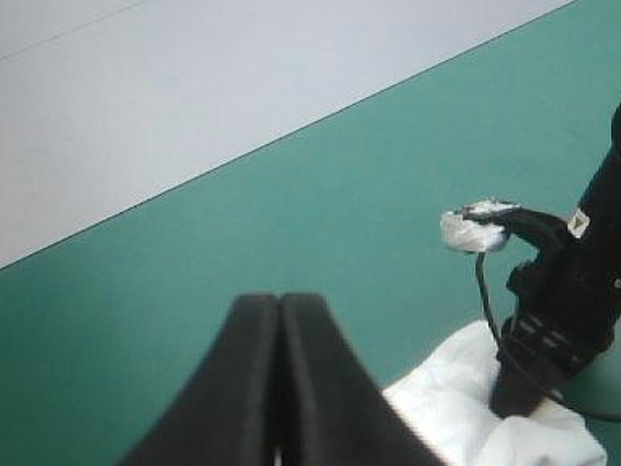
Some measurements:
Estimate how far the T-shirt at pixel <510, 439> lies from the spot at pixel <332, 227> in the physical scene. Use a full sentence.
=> The Euclidean distance from the spot at pixel <332, 227> to the T-shirt at pixel <510, 439> measures 24.9 cm.
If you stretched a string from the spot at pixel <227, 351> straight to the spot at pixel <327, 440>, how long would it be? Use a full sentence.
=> From the spot at pixel <227, 351> to the spot at pixel <327, 440> it is 2.2 cm.
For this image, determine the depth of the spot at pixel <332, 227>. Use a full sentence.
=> Seen from the camera, the spot at pixel <332, 227> lies at a depth of 73.2 cm.
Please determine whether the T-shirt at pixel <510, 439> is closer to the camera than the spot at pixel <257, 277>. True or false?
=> True.
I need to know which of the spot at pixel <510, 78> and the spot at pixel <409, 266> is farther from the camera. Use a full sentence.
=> Between the spot at pixel <510, 78> and the spot at pixel <409, 266>, the more distant from the lens is the spot at pixel <510, 78>.
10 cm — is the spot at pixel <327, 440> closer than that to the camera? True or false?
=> True.
